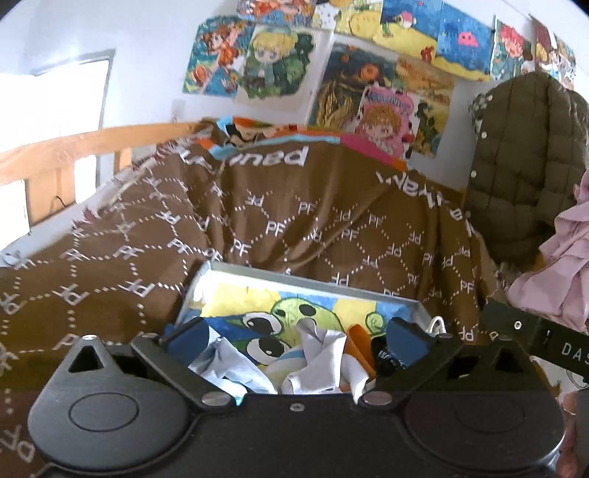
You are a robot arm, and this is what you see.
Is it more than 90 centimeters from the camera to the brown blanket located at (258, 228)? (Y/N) N.
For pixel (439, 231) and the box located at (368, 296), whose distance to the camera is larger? Pixel (439, 231) is the farther one.
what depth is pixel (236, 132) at The depth is 84.5 centimeters.
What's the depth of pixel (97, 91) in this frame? The depth is 95.4 centimeters.
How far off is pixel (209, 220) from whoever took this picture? That's 46.3 centimeters.
